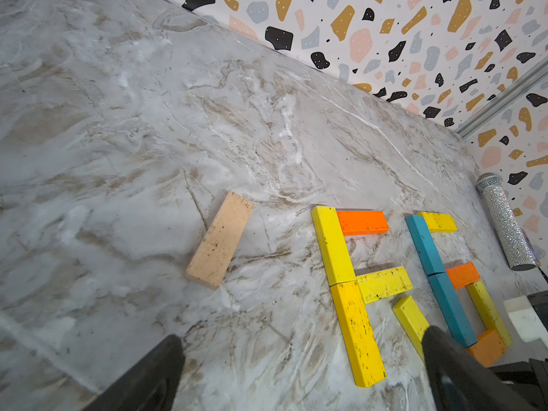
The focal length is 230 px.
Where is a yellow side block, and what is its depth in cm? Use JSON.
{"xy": [363, 350], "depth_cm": 22.5}
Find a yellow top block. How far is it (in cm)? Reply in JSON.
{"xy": [333, 247], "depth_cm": 26.6}
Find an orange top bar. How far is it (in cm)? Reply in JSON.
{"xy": [358, 223], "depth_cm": 30.5}
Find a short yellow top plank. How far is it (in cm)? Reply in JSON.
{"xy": [411, 317], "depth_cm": 27.4}
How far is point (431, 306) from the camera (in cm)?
31.8
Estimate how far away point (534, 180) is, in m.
0.61
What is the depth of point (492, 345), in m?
0.32
